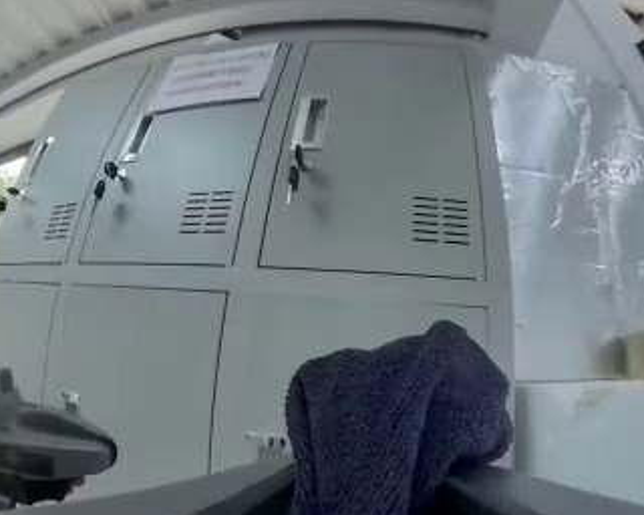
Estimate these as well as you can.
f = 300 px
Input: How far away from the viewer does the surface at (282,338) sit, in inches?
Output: about 12.5 inches
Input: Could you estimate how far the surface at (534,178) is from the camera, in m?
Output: about 0.433 metres
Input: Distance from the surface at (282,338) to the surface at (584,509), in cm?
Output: about 30.0 centimetres
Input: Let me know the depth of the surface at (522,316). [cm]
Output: about 35.6 centimetres
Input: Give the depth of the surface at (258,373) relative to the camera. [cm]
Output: about 30.8 centimetres
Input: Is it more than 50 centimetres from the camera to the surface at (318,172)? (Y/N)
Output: N
